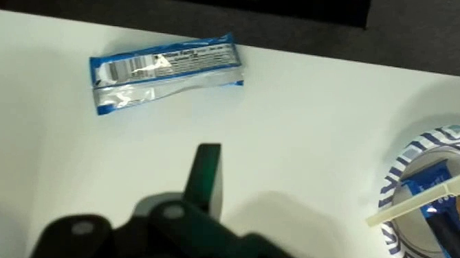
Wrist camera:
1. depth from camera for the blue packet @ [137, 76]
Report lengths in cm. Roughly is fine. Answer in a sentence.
The camera sees the blue packet @ [137, 76] at a depth of 41 centimeters.
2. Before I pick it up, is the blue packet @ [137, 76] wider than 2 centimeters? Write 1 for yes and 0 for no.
1
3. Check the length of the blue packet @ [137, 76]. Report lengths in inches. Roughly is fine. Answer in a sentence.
The estimate for the length of the blue packet @ [137, 76] is 5 inches.
